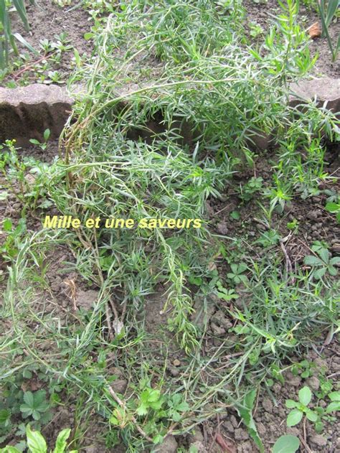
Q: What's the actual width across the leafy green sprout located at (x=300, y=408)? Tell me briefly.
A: Somewhere near 60 mm.
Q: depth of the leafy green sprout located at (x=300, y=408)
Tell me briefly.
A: About 939 mm from the camera.
